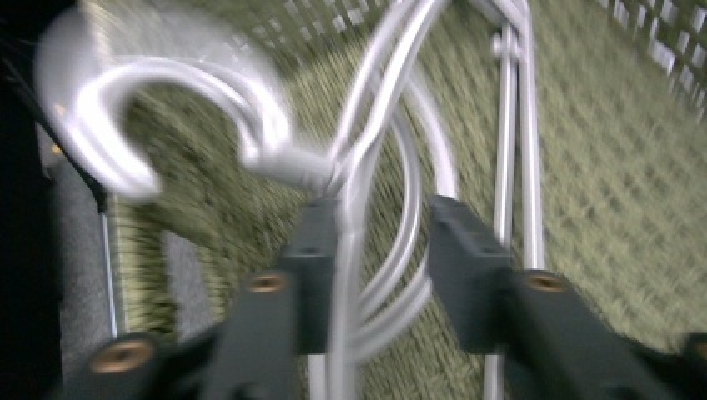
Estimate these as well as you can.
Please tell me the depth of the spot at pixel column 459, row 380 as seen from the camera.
I'd say 171 millimeters.
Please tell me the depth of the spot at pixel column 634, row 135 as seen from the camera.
I'd say 193 millimeters.
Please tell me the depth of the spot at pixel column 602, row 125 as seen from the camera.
I'd say 199 millimeters.
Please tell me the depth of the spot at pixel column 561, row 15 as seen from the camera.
I'd say 226 millimeters.
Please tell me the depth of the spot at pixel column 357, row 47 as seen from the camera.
I'd say 250 millimeters.
